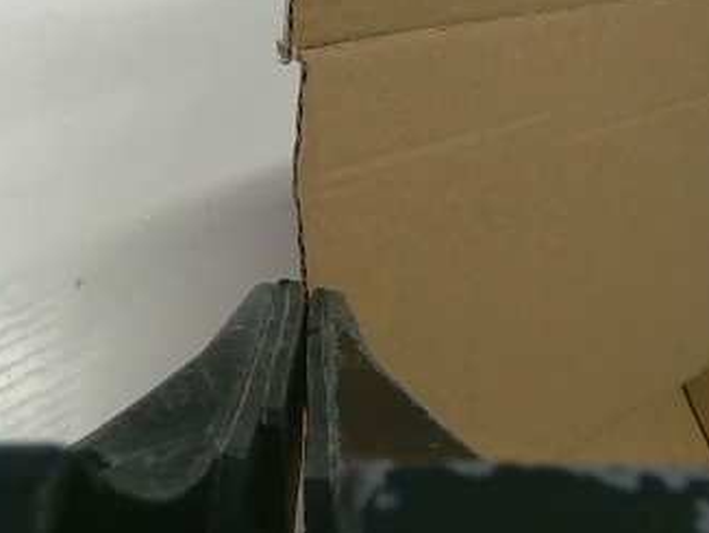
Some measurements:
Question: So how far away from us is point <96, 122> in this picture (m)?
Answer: Its depth is about 0.266 meters.

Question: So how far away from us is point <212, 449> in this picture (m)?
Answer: Its depth is about 0.079 meters.

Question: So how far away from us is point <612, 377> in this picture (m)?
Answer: Its depth is about 0.253 meters.

